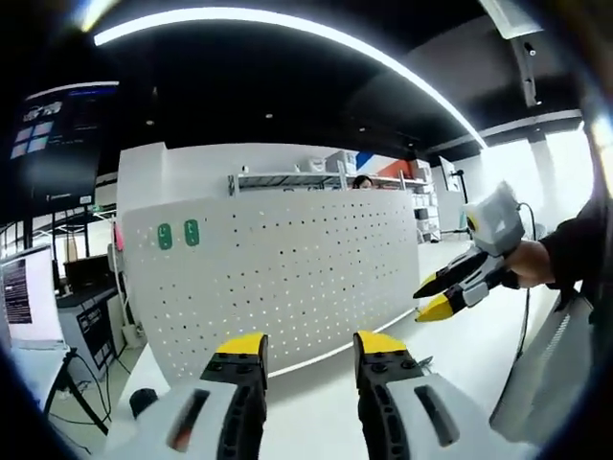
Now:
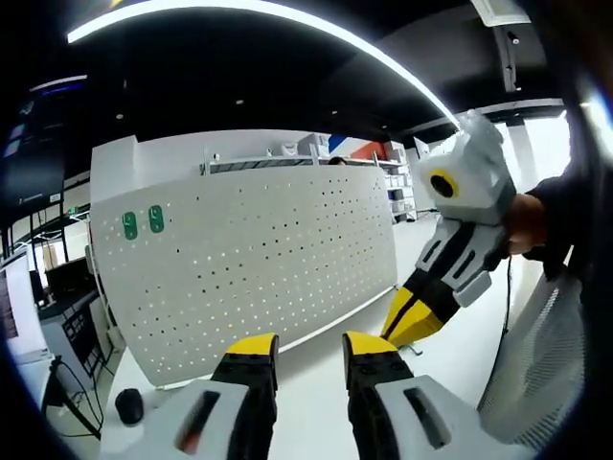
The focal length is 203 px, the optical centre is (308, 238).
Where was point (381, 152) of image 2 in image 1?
[408, 171]
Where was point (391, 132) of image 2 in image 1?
[417, 150]
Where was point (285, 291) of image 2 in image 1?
[312, 309]
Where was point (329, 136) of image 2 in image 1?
[356, 153]
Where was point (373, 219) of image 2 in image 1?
[400, 243]
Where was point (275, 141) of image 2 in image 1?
[303, 156]
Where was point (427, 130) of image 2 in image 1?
[452, 148]
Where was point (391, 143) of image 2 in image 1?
[417, 161]
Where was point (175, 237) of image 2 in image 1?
[209, 251]
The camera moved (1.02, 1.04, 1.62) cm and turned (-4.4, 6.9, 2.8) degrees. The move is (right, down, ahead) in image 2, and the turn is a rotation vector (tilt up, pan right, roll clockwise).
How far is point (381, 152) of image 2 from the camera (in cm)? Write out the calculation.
In image 1: (408, 171)
Lens distortion: too large to triangulate
Depth by eye ≈ 464.6 cm
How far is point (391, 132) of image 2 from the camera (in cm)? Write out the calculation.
In image 1: (417, 150)
Lens distortion: too large to triangulate
Depth by eye ≈ 424.1 cm
